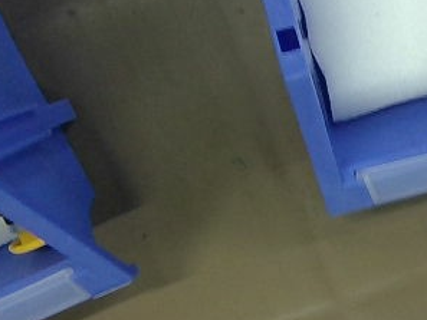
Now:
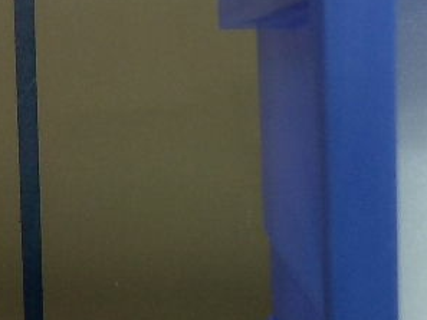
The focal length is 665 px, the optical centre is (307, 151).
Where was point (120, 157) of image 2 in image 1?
out of view
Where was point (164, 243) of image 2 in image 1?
out of view
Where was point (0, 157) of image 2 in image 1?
out of view
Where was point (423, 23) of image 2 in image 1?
out of view
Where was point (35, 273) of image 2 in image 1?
out of view
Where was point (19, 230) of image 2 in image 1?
out of view
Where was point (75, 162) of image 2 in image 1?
out of view
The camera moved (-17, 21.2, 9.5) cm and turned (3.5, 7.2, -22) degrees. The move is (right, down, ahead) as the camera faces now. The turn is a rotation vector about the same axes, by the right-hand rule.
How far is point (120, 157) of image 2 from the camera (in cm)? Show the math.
In image 1: out of view, so can't triangulate
Depth ≈ 35.3 cm
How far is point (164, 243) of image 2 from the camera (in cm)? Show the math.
In image 1: out of view, so can't triangulate
Depth ≈ 36.1 cm
